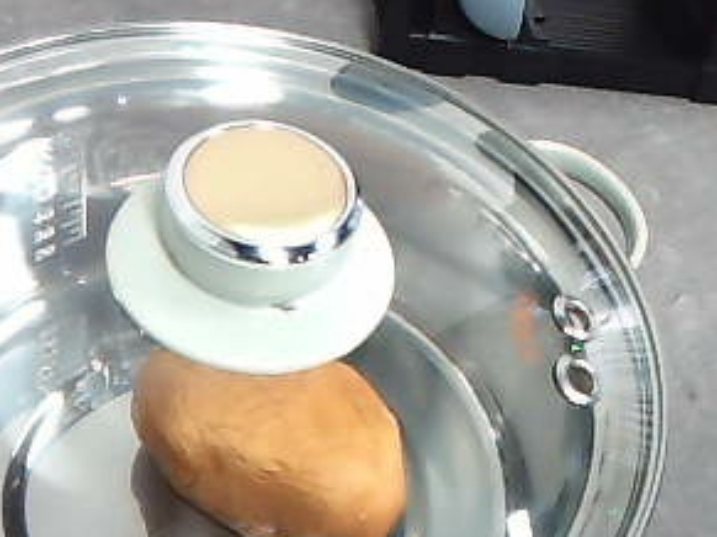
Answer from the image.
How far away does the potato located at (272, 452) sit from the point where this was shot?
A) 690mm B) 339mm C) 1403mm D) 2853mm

B) 339mm

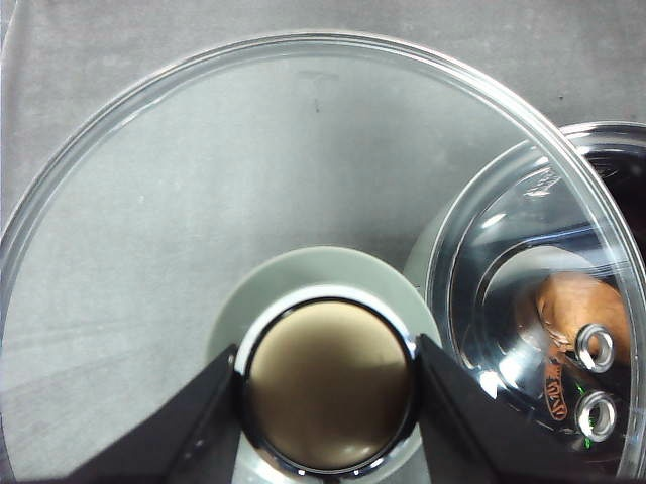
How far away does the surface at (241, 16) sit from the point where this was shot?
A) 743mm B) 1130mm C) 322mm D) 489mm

D) 489mm

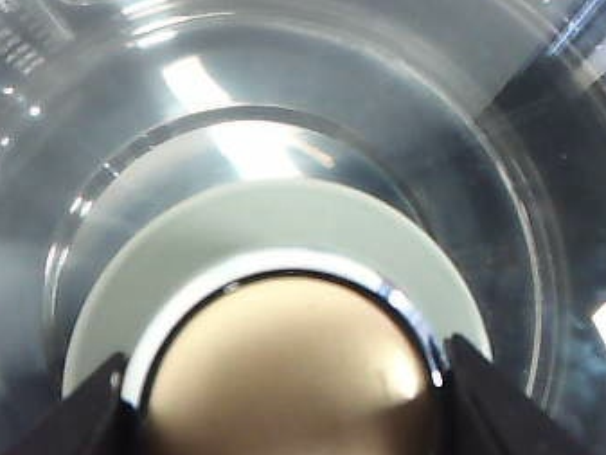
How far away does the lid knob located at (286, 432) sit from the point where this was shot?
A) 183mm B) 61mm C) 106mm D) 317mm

C) 106mm

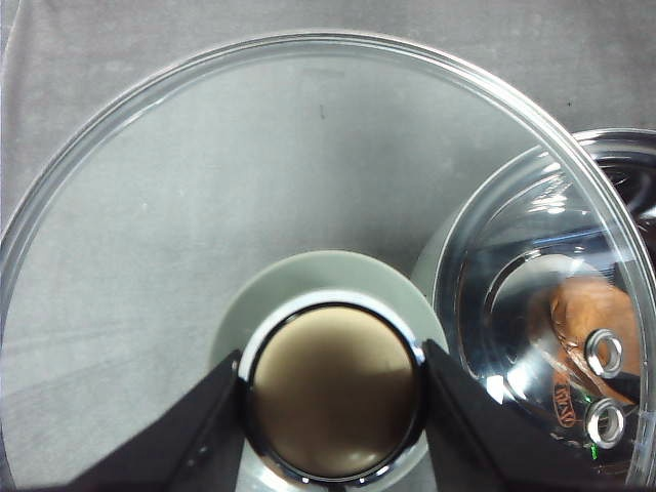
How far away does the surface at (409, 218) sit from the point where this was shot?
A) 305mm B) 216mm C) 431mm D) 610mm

C) 431mm

